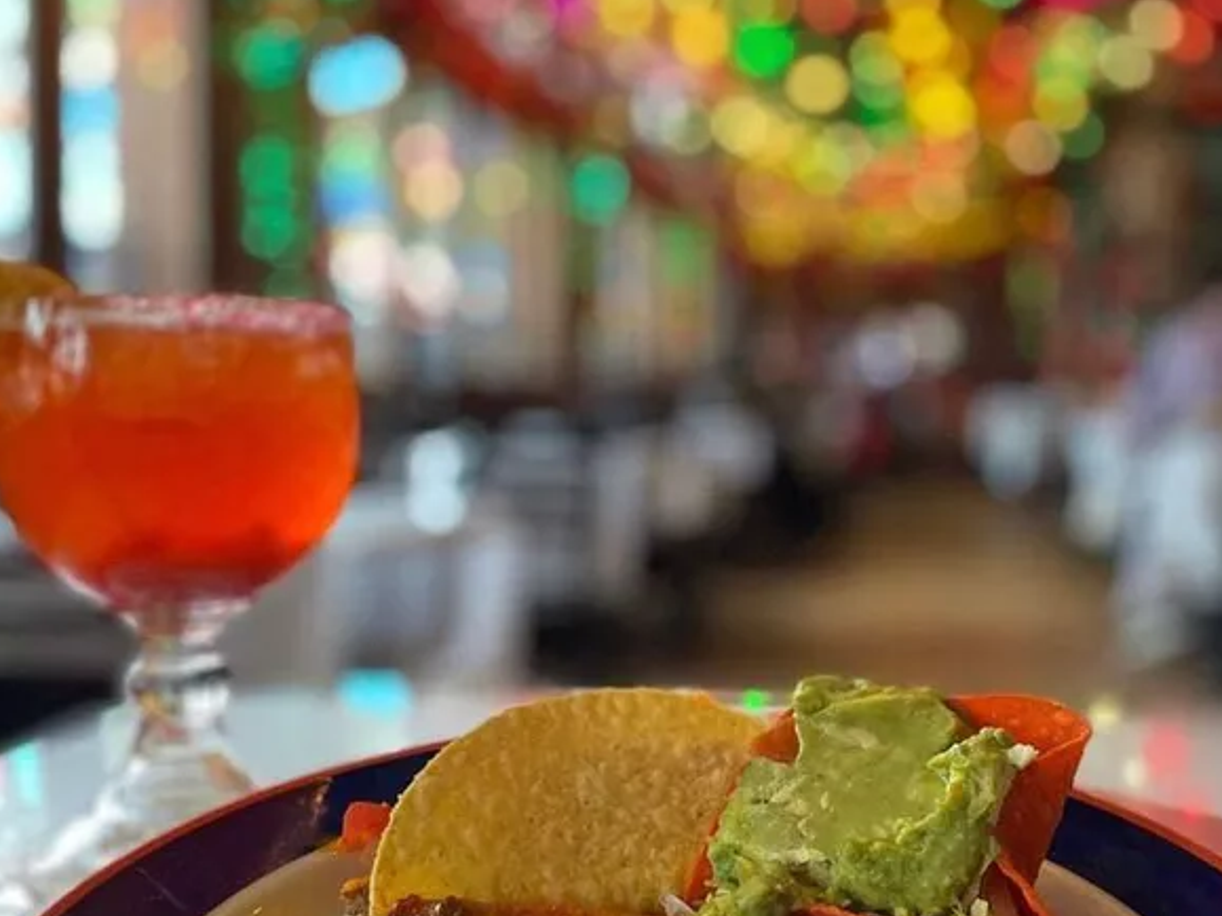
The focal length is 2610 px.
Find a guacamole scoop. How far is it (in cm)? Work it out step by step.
Position in the image: (872, 822)
Endpoints: (712, 847), (1007, 792)
Apparent size = √((1007 − 712)² + (847 − 792)²) = 300 px
Physical size ≈ 6.5 cm
Distance = focal length × physical size ÷ apparent size = 2610 × 6.5 ÷ 300 = 56.5 cm
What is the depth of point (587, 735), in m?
0.639
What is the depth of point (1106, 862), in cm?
61.5
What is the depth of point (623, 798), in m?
0.628
